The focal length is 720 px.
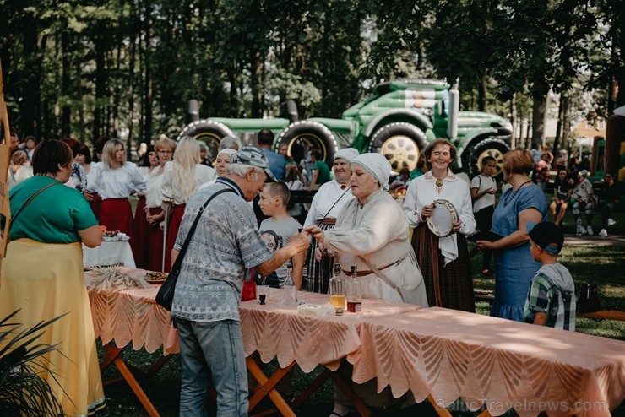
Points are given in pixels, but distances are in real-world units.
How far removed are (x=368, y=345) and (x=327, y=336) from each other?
0.24 meters

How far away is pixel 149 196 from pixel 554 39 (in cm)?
526

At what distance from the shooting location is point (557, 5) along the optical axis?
945 centimetres

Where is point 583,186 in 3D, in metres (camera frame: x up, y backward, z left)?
(0.47, -15.04, -5.64)

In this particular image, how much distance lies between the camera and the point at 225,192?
370cm

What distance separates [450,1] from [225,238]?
659 cm

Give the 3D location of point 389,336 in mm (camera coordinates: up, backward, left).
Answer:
(-655, -3695, -396)

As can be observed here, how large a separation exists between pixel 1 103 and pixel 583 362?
8.17 feet

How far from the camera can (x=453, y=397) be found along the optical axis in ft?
11.2

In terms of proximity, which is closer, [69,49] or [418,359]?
[418,359]

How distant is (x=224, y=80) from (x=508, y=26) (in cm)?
2100

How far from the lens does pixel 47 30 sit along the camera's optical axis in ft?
80.7

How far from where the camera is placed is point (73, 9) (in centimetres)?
2442

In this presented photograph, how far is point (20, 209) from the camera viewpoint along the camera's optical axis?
4.25 meters

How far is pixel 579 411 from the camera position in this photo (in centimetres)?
299

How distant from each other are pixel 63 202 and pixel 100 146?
4687 millimetres

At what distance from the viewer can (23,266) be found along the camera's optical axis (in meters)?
4.28

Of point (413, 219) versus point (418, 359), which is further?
point (413, 219)

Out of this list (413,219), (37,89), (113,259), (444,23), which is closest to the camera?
(413,219)

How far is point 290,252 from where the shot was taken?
12.9 ft

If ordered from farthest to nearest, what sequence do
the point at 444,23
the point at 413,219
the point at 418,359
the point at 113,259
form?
1. the point at 444,23
2. the point at 113,259
3. the point at 413,219
4. the point at 418,359

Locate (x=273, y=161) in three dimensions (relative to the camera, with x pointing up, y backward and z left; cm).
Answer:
(52, -806, 44)

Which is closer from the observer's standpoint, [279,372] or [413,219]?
[279,372]
